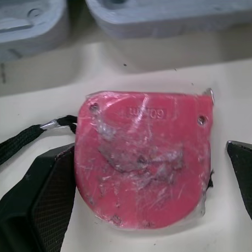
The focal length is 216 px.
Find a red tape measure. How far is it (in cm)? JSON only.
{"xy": [144, 156], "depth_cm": 8.3}
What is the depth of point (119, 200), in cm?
8.3
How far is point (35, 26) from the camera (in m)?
0.086
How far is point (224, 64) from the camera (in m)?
0.111
